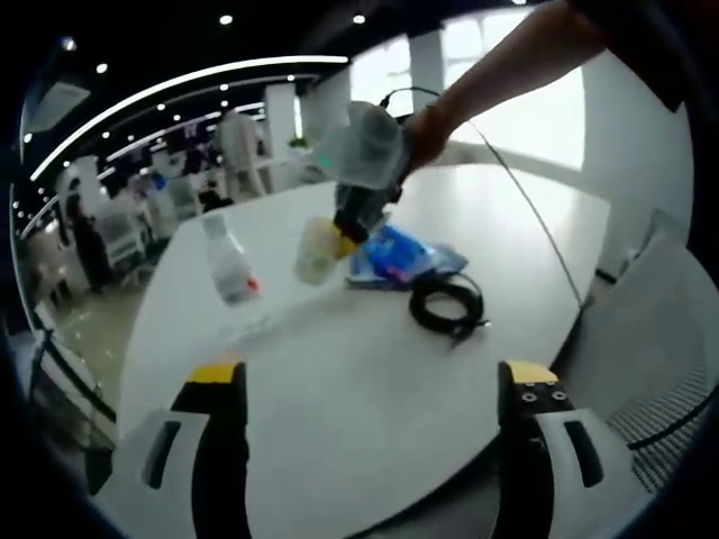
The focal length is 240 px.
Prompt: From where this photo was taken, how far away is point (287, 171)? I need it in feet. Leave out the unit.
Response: 9.5

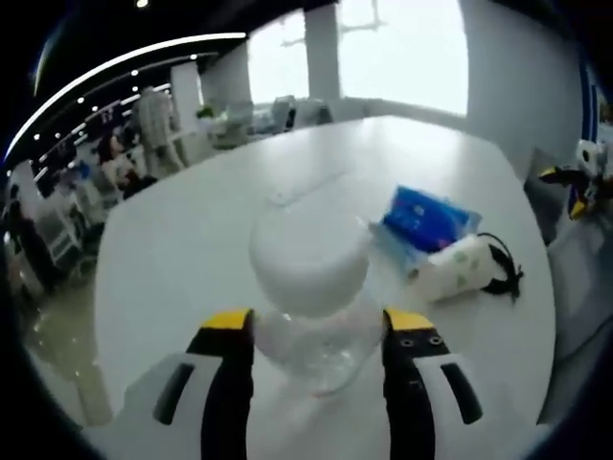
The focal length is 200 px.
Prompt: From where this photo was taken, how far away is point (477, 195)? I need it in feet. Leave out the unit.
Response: 1.3

